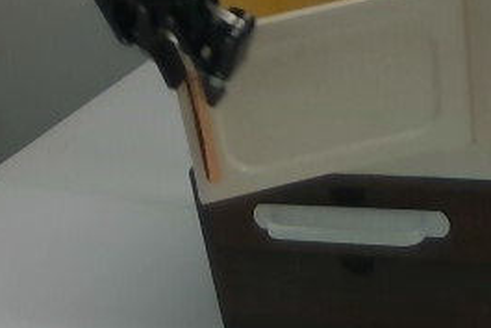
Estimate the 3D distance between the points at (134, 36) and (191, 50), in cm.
6.7
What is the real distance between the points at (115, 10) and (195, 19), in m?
0.083
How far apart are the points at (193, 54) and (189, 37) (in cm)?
1.4
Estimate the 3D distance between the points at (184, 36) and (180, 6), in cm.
2.5
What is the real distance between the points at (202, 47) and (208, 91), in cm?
4.7
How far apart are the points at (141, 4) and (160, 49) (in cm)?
9.5
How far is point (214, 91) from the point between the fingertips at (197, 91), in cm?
3.1
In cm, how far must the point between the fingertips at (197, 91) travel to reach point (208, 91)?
3.3
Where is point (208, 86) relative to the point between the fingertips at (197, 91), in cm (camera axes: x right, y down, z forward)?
1.3, 0.2, -3.4
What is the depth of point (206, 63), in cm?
87.1
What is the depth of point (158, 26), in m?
0.862
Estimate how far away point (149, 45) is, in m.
0.888
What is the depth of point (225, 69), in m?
0.860
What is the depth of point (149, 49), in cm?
89.2
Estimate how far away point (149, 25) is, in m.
0.854
